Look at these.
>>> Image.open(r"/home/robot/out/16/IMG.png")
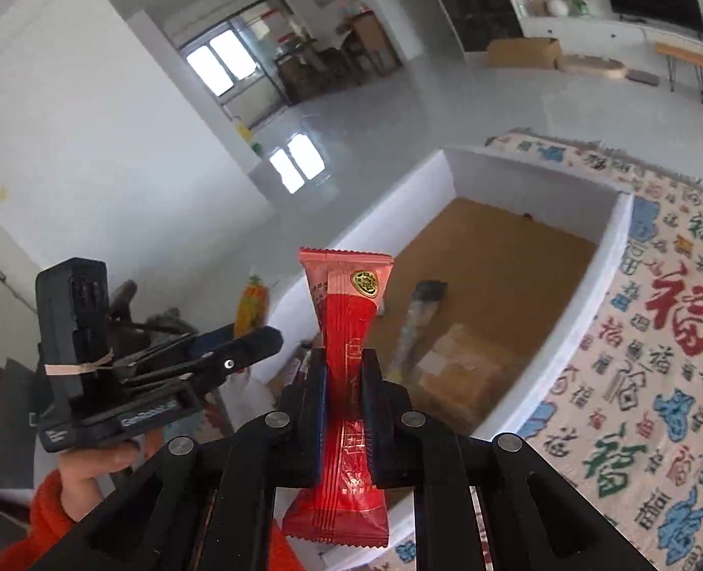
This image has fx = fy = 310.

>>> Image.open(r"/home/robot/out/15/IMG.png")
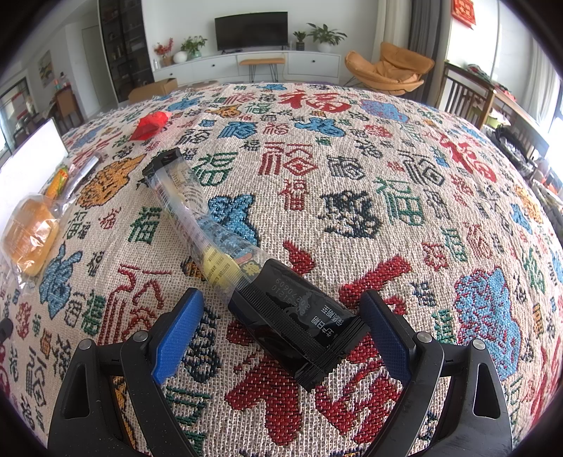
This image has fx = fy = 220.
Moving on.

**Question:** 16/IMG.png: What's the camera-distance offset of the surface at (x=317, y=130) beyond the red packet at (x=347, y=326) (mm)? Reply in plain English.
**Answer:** The surface at (x=317, y=130) is farther from the camera than the red packet at (x=347, y=326) by 2832 mm.

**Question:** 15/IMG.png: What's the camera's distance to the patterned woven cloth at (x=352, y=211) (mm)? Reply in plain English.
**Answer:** The estimated depth of the patterned woven cloth at (x=352, y=211) from the camera is 157 mm.

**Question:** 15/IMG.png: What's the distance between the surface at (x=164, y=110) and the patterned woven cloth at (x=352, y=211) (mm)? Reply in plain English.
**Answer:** The Euclidean distance from the surface at (x=164, y=110) to the patterned woven cloth at (x=352, y=211) measures 393 mm.

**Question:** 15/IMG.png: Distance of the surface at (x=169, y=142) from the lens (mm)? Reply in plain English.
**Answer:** The distance from the camera to the surface at (x=169, y=142) comes out to 234 mm.

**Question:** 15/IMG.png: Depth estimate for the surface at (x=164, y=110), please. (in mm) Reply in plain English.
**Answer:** The distance from the camera to the surface at (x=164, y=110) is 329 mm.

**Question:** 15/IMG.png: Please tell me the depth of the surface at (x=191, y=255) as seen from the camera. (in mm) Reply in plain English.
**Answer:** The camera sees the surface at (x=191, y=255) at a depth of 128 mm.

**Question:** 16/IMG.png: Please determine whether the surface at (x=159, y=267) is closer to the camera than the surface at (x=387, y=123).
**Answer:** Yes

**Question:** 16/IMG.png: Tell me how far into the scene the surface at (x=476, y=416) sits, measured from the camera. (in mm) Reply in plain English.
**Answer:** Along the camera's viewing axis, the surface at (x=476, y=416) is 248 mm out.

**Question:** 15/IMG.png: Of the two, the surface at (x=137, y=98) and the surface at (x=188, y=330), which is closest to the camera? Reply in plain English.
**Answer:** Between the surface at (x=188, y=330) and the surface at (x=137, y=98), the nearer to the camera turns out to be the surface at (x=188, y=330).

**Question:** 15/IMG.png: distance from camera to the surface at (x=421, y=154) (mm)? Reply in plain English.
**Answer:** Relative to the camera, the surface at (x=421, y=154) sits at a depth of 214 mm.

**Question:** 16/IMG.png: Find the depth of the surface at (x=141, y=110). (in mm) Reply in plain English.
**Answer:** Seen from the camera, the surface at (x=141, y=110) lies at a depth of 1246 mm.

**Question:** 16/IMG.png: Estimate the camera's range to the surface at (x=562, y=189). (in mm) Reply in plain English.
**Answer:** The surface at (x=562, y=189) sits 309 mm from the camera.

